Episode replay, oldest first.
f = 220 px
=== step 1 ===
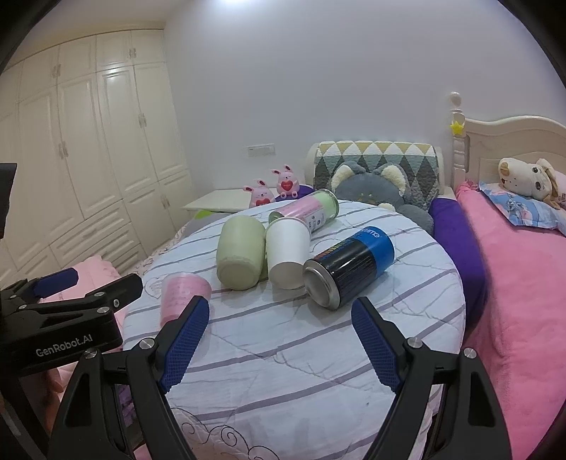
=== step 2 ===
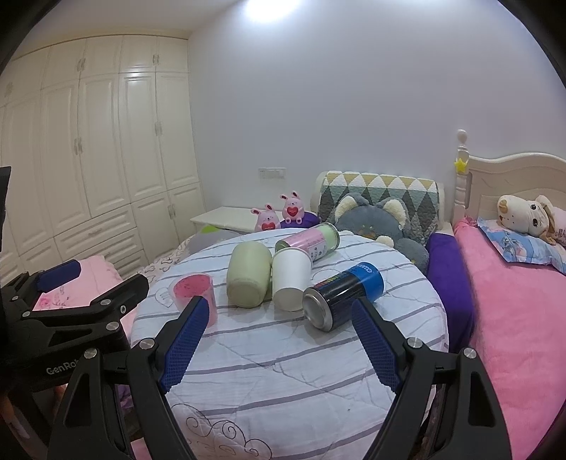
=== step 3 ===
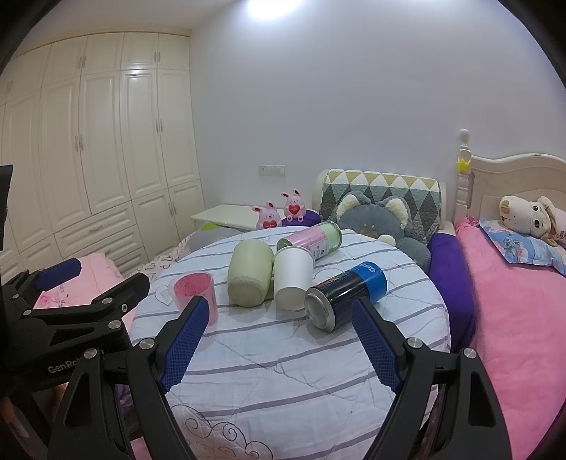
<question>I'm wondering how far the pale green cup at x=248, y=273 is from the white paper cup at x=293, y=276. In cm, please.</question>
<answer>6.9</answer>
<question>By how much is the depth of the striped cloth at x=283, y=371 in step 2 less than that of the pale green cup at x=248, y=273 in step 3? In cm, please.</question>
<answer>10.4</answer>
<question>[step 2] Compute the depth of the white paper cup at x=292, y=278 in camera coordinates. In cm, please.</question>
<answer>32.2</answer>
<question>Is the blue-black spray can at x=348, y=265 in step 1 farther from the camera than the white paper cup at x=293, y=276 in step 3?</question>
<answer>no</answer>
